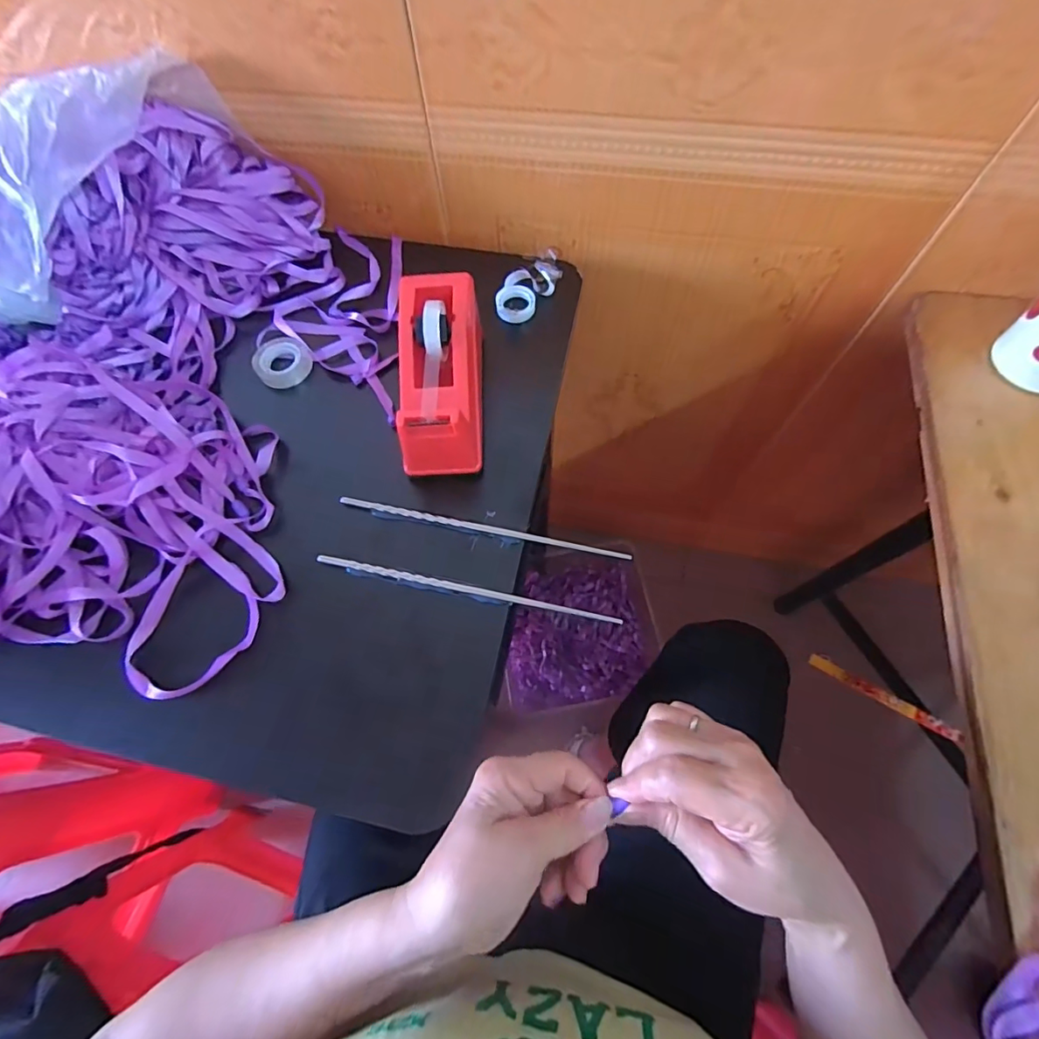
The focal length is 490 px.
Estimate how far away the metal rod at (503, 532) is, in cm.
37.2
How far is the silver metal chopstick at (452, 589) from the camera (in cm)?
35.4
